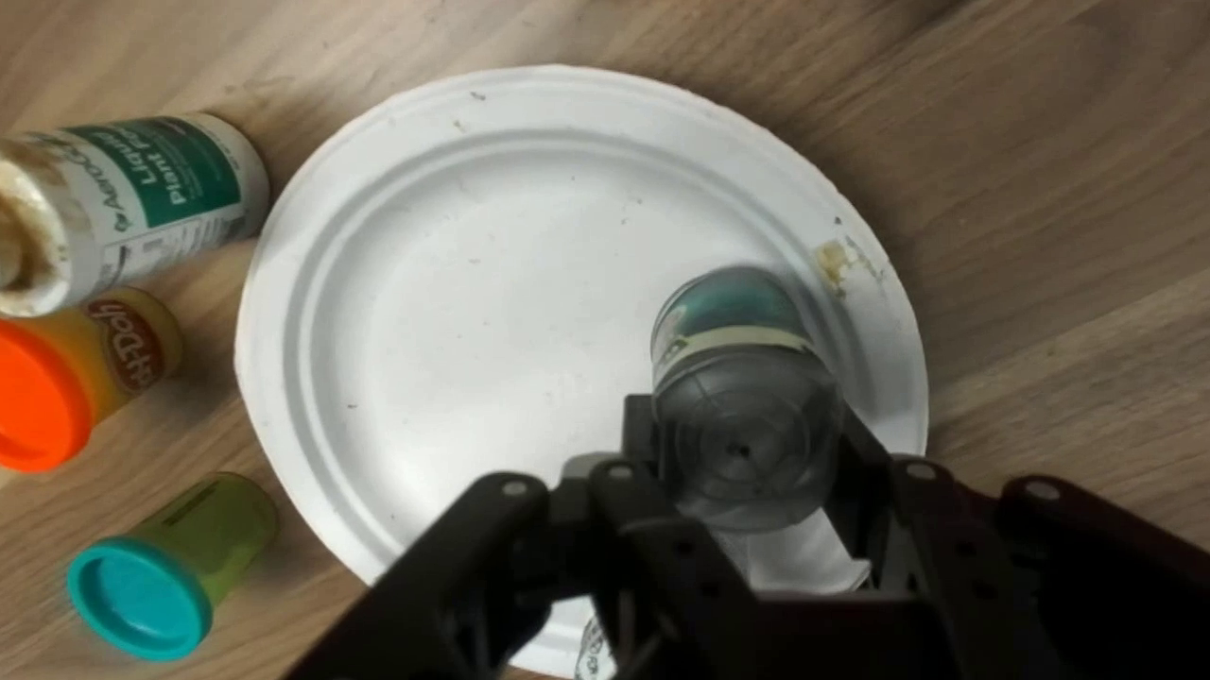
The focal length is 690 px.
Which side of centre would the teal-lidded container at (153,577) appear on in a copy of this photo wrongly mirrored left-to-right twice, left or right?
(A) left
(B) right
(A) left
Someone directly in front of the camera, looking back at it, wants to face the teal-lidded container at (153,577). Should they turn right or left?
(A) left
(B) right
(B) right
